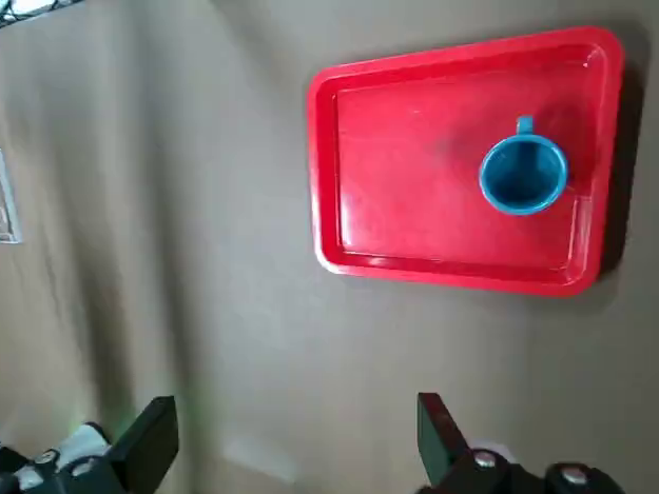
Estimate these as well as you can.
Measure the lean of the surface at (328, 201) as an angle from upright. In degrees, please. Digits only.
29
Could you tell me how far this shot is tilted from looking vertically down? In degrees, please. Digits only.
30
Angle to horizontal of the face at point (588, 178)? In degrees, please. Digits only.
69
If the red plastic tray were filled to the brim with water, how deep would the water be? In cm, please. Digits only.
3.1
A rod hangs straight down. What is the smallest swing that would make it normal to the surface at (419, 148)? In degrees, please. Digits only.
1
